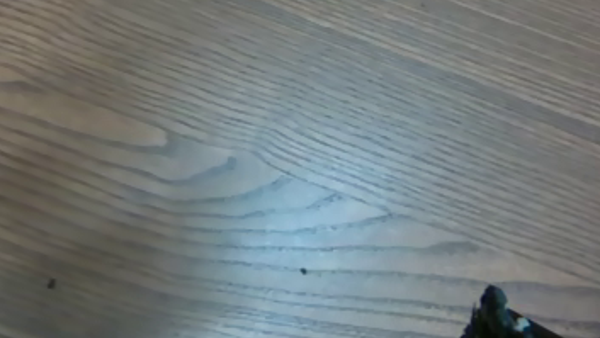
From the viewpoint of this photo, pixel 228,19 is 31.1 cm away.
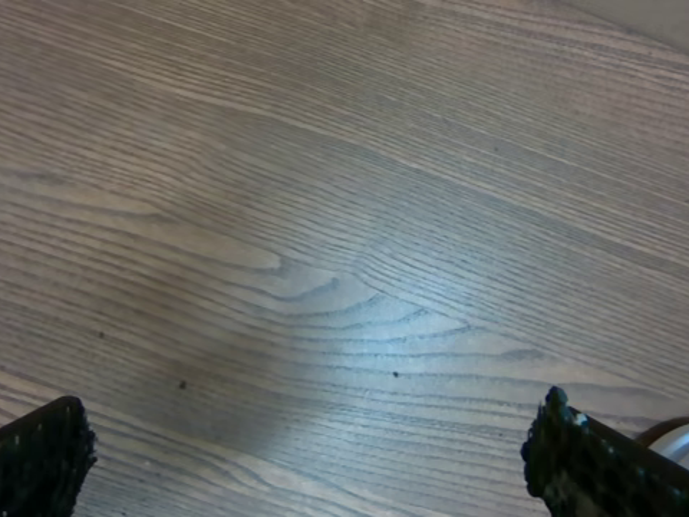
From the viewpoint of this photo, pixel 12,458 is 7.0 cm away.
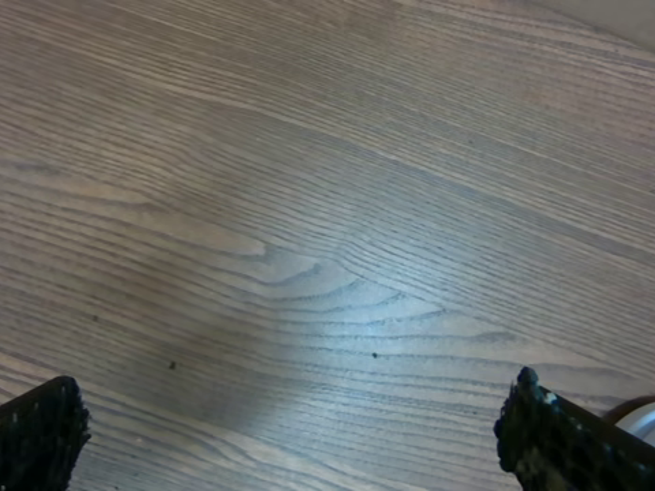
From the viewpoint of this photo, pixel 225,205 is 30.3 cm away.
